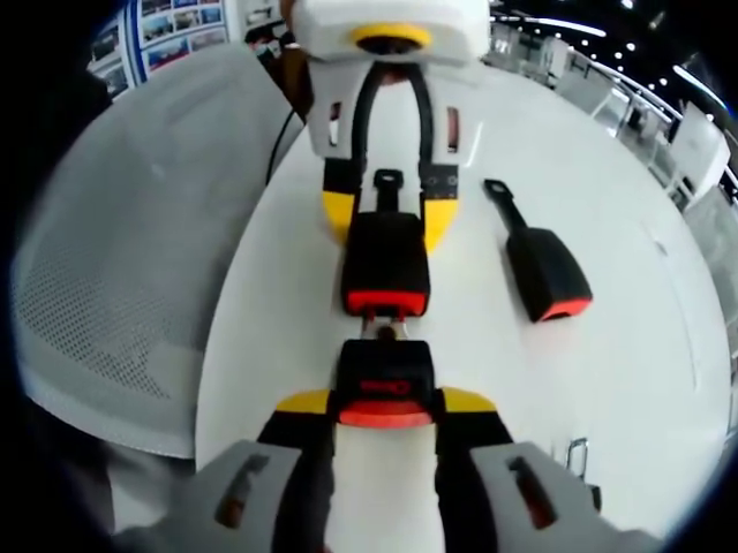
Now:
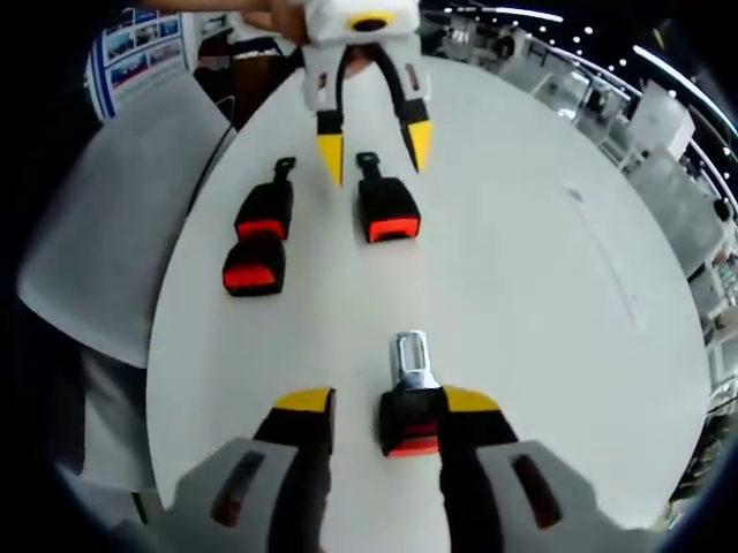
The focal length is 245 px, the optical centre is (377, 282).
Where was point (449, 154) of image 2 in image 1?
[568, 195]
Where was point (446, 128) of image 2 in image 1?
[552, 157]
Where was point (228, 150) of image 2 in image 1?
[297, 145]
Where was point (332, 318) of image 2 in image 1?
hidden
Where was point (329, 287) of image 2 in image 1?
[489, 387]
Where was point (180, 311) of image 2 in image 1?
[243, 398]
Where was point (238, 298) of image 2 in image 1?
hidden
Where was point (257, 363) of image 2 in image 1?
[390, 491]
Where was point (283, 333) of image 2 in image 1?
[429, 453]
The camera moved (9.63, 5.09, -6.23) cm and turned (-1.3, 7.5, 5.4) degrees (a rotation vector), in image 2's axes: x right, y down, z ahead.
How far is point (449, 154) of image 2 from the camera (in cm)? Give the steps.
Same point in image 1: (568, 195)
Lens distortion: too large to triangulate
Estimated depth ≈ 31.8 cm
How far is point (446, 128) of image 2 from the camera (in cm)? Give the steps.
Same point in image 1: (552, 157)
Lens distortion: too large to triangulate
Estimated depth ≈ 37.0 cm
